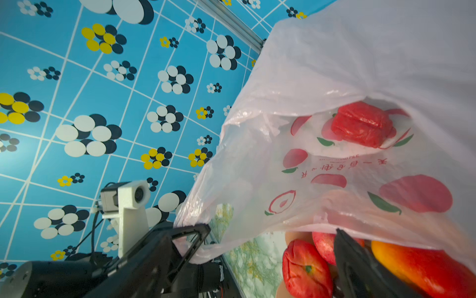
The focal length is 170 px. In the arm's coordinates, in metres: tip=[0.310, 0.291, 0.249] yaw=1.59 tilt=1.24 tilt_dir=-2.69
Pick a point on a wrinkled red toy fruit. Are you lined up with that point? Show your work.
Wrinkled red toy fruit: pixel (306, 273)
Where the gripper would land, going straight down: (369, 247)
Gap right in the image ~ -0.068 m
Gap up in the image ~ -0.024 m
Image right, in the arm's axes = (cos(yaw), sin(yaw)) = (cos(1.59), sin(1.59)) = (-0.019, 1.000)
Image up, in the arm's axes = (-sin(yaw), cos(yaw)) = (-1.000, -0.019)
Move = gap right * image right + gap up * image up = -0.068 * (-0.019, 1.000) + (-0.024) * (-1.000, -0.019) = (0.025, -0.068) m
Target = tip + move = (0.310, 0.291) + (0.025, -0.068) = (0.335, 0.223) m
Length of the move = sqrt(0.025**2 + (-0.068)**2) = 0.072 m
Lined up (within 0.02 m)? 0.072 >= 0.02, so no
